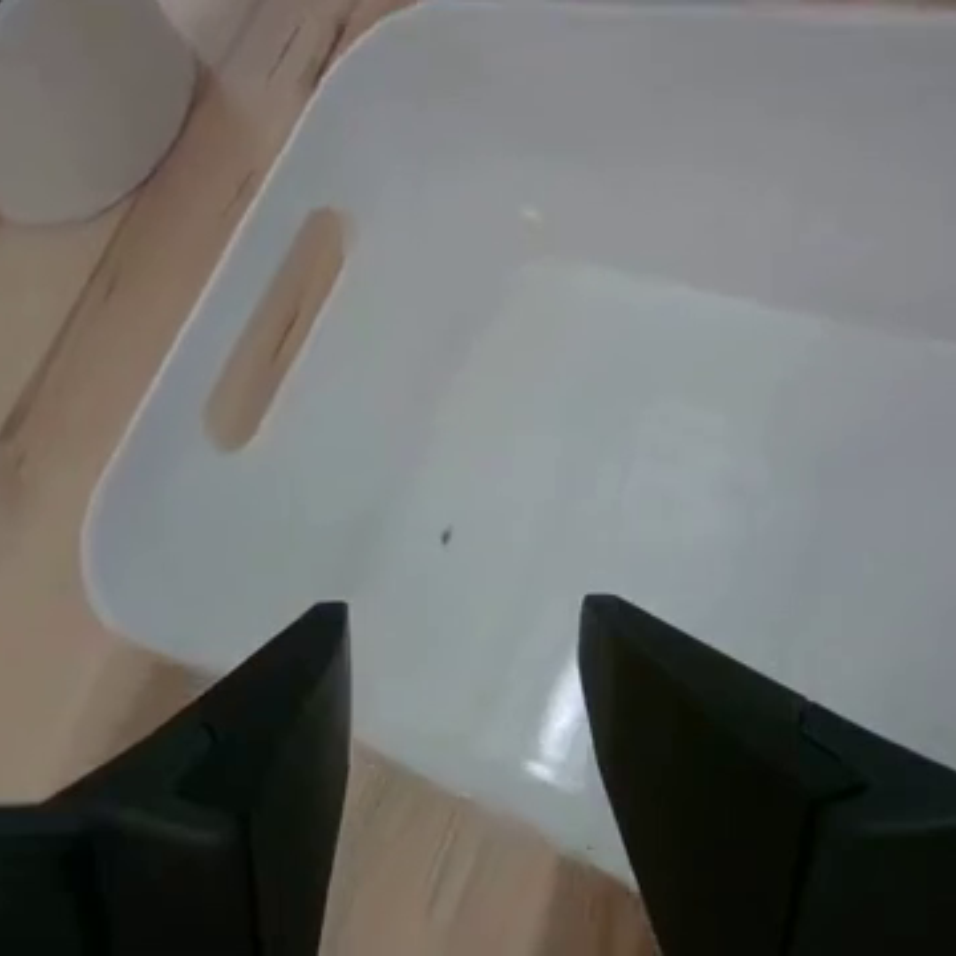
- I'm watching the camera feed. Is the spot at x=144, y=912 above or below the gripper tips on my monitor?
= below
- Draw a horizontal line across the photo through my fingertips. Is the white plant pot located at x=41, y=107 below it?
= no
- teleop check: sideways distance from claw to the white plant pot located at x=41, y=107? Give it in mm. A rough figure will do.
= left by 123
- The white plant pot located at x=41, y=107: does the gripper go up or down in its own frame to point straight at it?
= up
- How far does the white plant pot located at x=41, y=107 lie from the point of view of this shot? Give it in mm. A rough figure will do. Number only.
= 281
